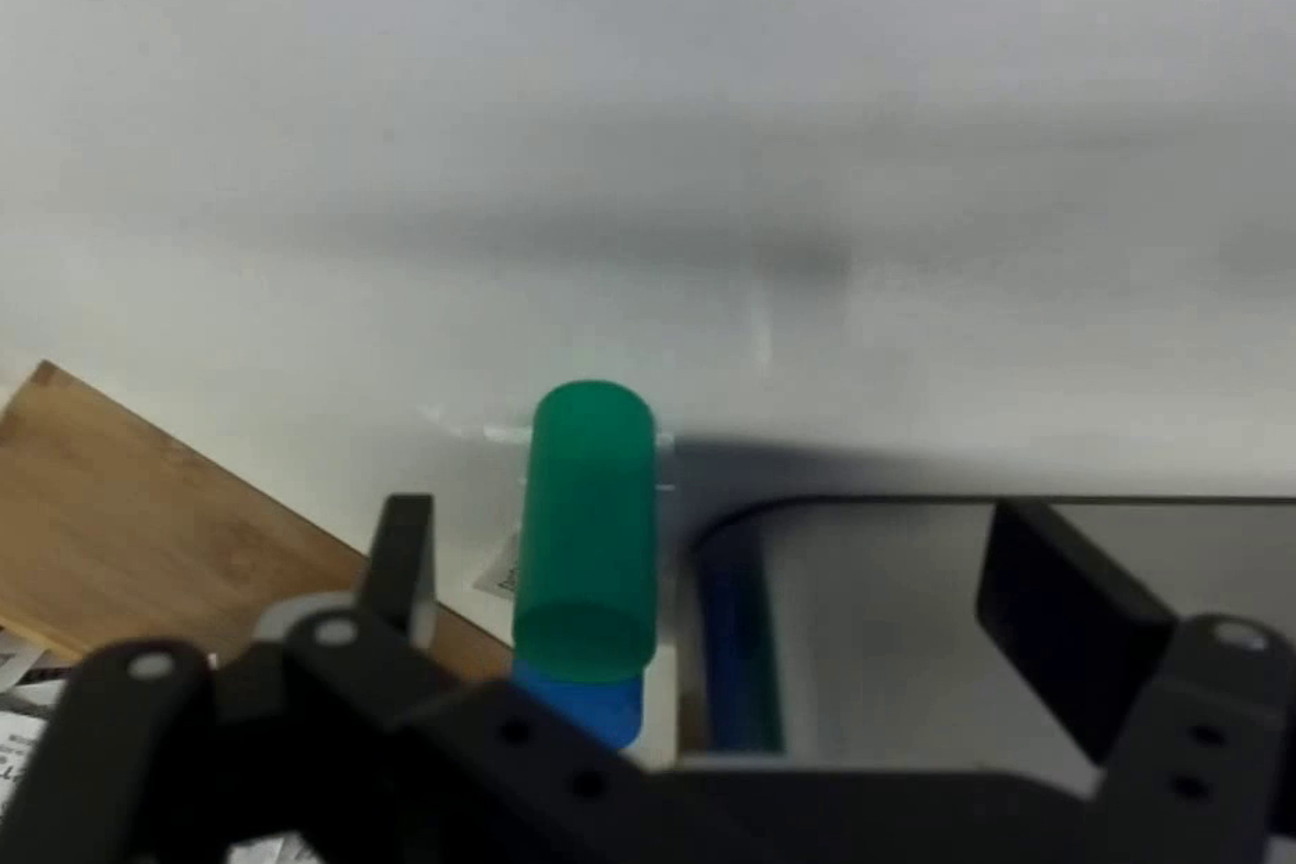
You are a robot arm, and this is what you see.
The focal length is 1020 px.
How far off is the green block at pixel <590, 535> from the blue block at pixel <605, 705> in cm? 4 centimetres
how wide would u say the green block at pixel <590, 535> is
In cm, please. 3 centimetres
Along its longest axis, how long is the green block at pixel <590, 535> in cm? 7 centimetres
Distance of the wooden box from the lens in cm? 24 centimetres
